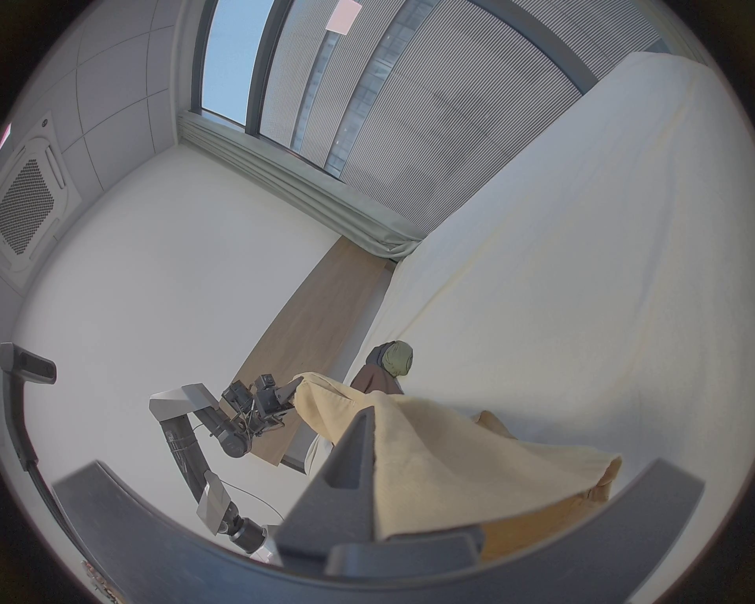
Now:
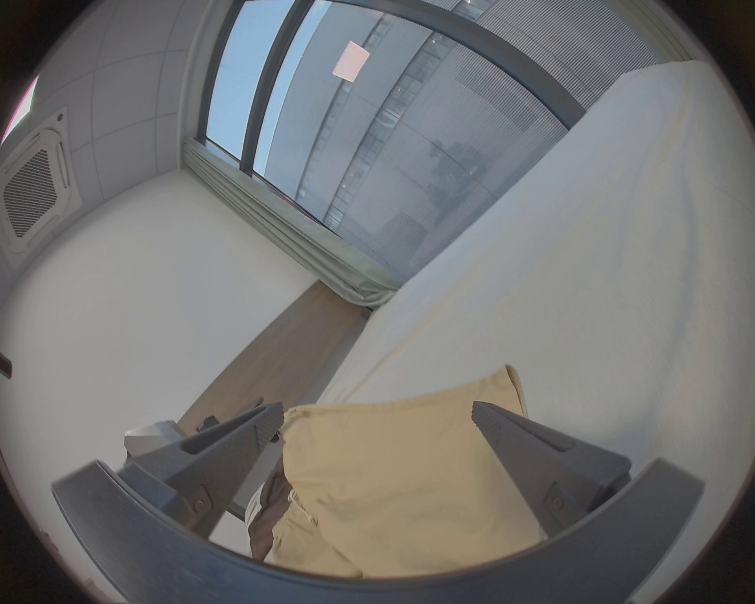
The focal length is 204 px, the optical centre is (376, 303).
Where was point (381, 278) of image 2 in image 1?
[405, 230]
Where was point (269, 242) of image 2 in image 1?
[286, 204]
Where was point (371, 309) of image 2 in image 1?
[395, 261]
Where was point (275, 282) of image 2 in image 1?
[300, 242]
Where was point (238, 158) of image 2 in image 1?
[242, 123]
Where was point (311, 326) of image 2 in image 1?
[342, 280]
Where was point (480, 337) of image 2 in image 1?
[530, 263]
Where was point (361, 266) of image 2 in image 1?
[385, 219]
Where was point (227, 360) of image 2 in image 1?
[268, 320]
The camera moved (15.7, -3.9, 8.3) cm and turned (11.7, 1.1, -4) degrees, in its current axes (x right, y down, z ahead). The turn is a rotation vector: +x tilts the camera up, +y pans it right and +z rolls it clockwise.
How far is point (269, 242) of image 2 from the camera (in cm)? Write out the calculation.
In image 1: (286, 204)
Lens distortion: too large to triangulate
Depth ≈ 143.2 cm
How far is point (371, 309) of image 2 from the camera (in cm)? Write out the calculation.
In image 1: (395, 261)
Lens distortion: small
Without the rotation = (395, 261) rotated by (-11.7, -1.1, 4) degrees = (392, 304)
Parallax in x = 392 - 371 = 21 px
Pixels from centre = 392 - 376 = 16 px
Depth = (focal length * move right - pixels from centre * move ahead) / parallax = (204 * 15.7 - 16 * 8.3) / 21 = (3202.8 - 132.8) / 21 = 3070 / 21 = 146.2 cm
